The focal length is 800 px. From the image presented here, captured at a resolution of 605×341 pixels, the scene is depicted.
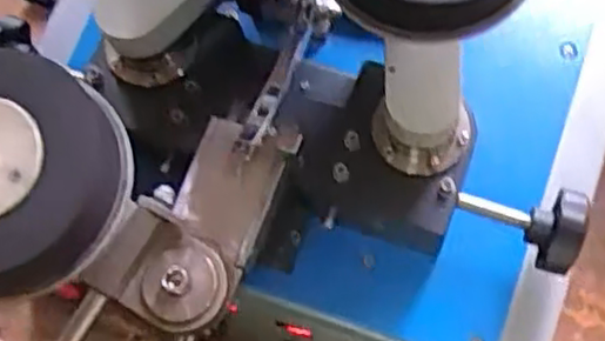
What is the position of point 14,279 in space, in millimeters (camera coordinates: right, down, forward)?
(-157, 60, 444)

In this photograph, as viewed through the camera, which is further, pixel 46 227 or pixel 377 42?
pixel 377 42

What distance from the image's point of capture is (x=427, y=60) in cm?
54.2

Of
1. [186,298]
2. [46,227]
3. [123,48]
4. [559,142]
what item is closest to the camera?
[46,227]

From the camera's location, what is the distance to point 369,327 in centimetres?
62.0

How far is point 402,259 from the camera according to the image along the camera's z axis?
62.5 cm

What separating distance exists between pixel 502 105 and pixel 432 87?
0.146 metres

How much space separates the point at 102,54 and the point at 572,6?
396 millimetres

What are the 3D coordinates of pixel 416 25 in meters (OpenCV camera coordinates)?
(0.068, -0.087, 0.483)

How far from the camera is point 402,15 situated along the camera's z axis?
477 millimetres

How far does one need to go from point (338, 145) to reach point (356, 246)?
8.5 cm

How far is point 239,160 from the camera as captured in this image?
0.548 m

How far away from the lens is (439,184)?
1.875 ft

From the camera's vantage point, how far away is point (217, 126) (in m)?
0.559

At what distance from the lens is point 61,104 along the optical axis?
0.444 metres

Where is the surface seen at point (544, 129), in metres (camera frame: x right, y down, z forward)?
(0.207, -0.035, 0.678)

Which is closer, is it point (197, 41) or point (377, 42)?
point (197, 41)

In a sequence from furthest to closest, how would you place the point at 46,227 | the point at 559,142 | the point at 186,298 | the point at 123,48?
the point at 559,142 → the point at 123,48 → the point at 186,298 → the point at 46,227

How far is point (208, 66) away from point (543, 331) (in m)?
0.354

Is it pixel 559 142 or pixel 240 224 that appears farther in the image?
pixel 559 142

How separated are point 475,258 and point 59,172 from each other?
31.3 centimetres

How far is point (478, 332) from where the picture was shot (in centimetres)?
60.4

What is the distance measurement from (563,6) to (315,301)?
33.2 centimetres
